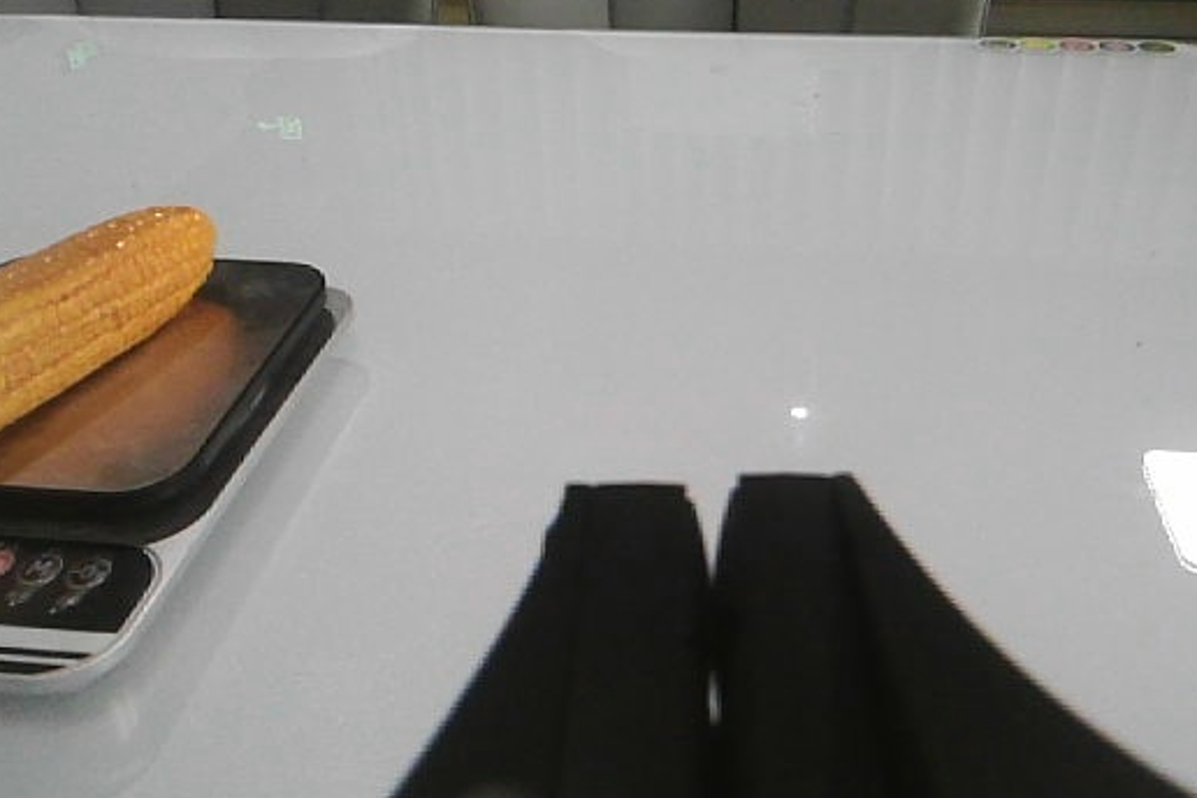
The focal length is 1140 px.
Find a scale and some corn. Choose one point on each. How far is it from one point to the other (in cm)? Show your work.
Scale: pixel (80, 511), depth ≈ 34.0 cm
Corn: pixel (66, 309), depth ≈ 36.9 cm
Difference in the image plane ≈ 6.1 cm
Depth difference = 36.9 - 34.0 = 2.9 cm
Straight-line distance = √(difference in the image plane² + depth difference²) = √(6.1² + 2.9²) = 6.8 cm
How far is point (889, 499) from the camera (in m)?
0.394
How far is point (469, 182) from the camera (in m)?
0.627
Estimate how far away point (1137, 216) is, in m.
0.588
